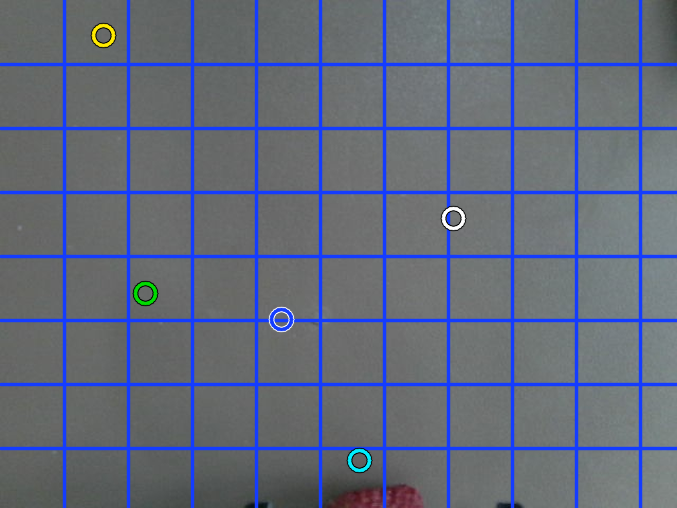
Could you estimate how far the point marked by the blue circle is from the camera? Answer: 160 mm
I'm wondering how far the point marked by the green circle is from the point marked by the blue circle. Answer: 45 mm
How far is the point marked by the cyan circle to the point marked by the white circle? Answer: 86 mm
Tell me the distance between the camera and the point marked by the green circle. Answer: 158 mm
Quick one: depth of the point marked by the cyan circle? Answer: 161 mm
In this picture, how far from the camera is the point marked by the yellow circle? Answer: 157 mm
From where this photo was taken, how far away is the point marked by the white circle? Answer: 162 mm
